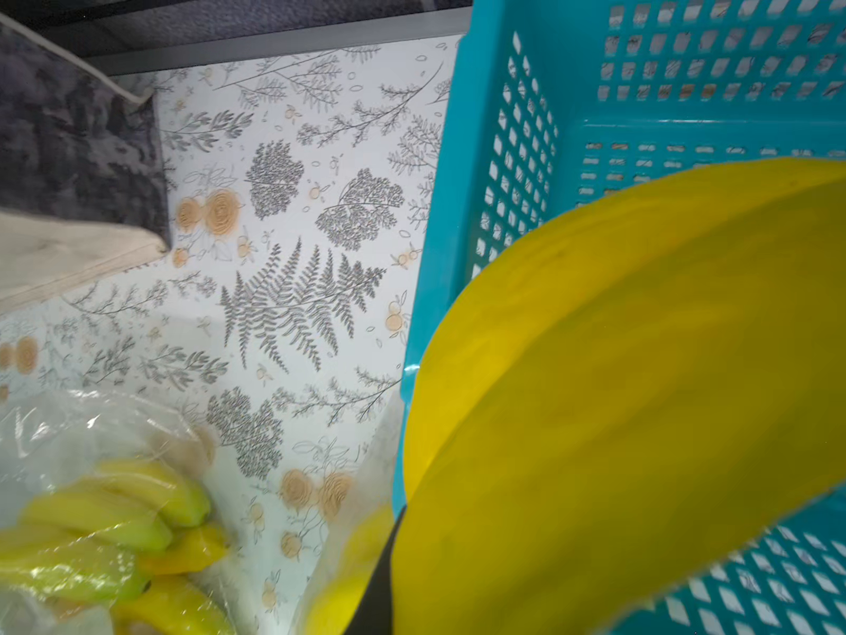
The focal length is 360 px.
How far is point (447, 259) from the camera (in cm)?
13.8
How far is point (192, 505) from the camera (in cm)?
27.2
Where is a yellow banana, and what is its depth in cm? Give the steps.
Position in the image: (141, 479)
Edge pixels: (109, 460), (206, 516)
Span in pixels = √((206 - 109)² + (516 - 460)²) = 112 px
True span ≈ 8.4 cm
Depth = focal length · true span / span in pixels = 360 · 8.4 / 112 = 27.0 cm
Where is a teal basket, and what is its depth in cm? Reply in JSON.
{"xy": [603, 96], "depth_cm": 21.0}
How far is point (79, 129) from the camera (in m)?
0.294
